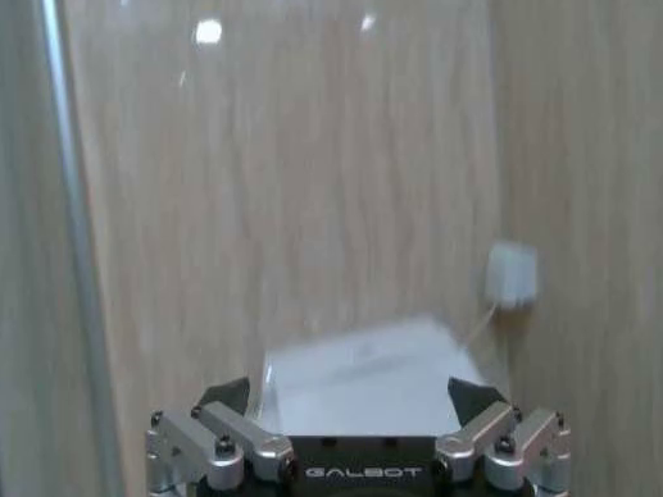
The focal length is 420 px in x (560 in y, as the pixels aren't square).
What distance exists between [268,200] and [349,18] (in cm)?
38.8

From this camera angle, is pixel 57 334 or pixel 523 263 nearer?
pixel 57 334

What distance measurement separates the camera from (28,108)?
0.839m

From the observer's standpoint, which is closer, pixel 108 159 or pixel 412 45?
pixel 108 159

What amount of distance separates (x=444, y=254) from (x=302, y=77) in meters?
0.494

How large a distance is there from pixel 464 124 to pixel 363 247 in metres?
0.361

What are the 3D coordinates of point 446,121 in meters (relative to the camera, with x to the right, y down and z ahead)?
(0.296, -0.248, 1.073)

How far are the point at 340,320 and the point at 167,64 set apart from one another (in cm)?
60.3

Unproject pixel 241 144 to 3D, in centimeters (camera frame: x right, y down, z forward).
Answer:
(-21.1, -18.4, 96.8)

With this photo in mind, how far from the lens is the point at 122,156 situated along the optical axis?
910mm

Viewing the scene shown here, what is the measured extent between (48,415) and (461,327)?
1.002 meters

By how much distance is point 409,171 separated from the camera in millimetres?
1060

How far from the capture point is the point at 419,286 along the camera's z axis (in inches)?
42.41

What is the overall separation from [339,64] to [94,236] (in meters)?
0.635

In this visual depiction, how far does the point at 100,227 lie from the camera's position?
0.905 m

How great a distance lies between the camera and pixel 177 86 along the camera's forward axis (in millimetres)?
930

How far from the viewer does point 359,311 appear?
1048mm

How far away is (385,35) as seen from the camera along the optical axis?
103.4 cm

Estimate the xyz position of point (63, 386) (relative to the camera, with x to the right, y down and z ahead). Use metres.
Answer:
(-0.589, 0.227, 0.895)

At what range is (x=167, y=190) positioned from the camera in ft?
3.066
